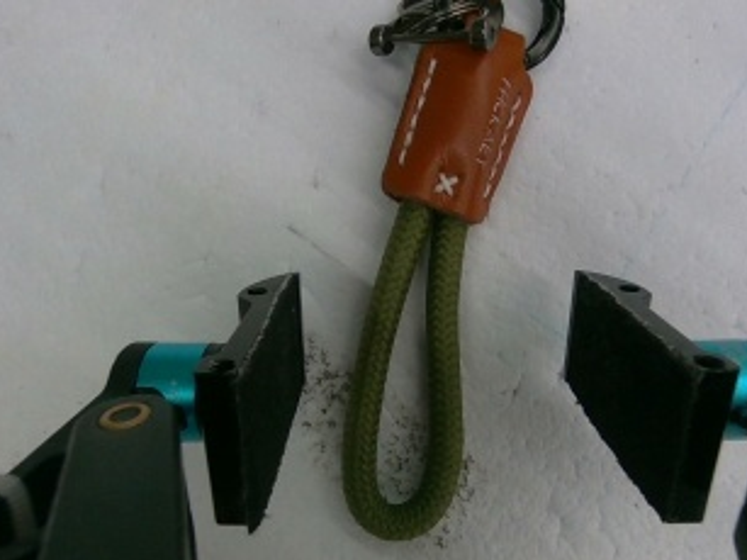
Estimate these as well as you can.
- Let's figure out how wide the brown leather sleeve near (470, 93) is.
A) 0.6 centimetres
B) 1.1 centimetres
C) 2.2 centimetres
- C
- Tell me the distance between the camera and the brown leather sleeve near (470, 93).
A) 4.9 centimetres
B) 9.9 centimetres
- B
